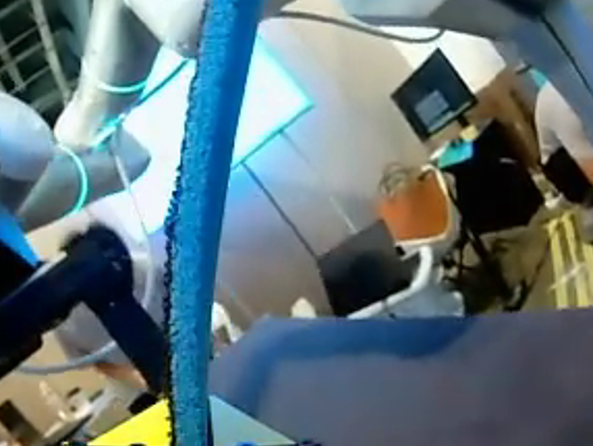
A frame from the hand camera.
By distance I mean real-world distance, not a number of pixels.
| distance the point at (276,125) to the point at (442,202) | 0.80 m. |
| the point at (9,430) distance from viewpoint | 1.38 m. |
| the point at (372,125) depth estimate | 2.50 m. |
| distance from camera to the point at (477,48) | 2.50 m. |
